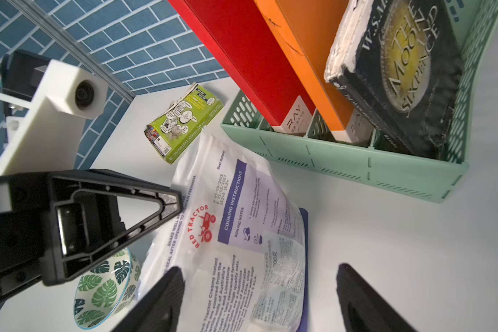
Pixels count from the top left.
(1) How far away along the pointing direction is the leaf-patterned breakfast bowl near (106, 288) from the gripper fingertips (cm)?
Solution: 17.7 centimetres forward.
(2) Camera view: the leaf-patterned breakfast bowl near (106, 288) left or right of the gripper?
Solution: Left, as far as I can tell.
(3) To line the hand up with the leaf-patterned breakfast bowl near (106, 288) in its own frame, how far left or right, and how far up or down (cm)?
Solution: Move the gripper 28.2 centimetres left and 29.2 centimetres down.
